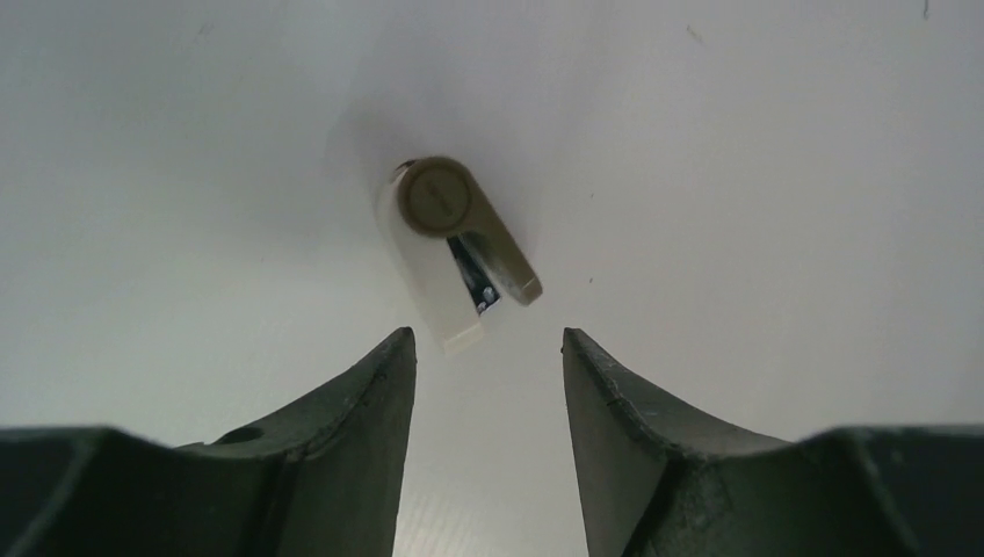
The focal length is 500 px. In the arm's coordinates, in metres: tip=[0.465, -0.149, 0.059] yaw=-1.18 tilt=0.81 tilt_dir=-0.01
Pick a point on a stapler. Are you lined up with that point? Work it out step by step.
Stapler: pixel (456, 252)
Going straight down, the gripper lands at: (460, 321)
Offset right in the image ≈ 0.000 m
Offset up in the image ≈ 0.024 m
Image right, in the arm's axes = (cos(yaw), sin(yaw)) = (cos(-1.18), sin(-1.18)) = (0.381, -0.925)
Image up, in the arm's axes = (-sin(yaw), cos(yaw)) = (0.925, 0.381)
Move = offset right × image right + offset up × image up = 0.000 × (0.381, -0.925) + 0.024 × (0.925, 0.381) = (0.022, 0.009) m
Goal = tip + move = (0.465, -0.149) + (0.022, 0.009) = (0.487, -0.140) m
Length of the move = √(0.022² + 0.009²) = 0.024 m
Lined up (within 0.02 m)? 0.024 ≥ 0.02, so no
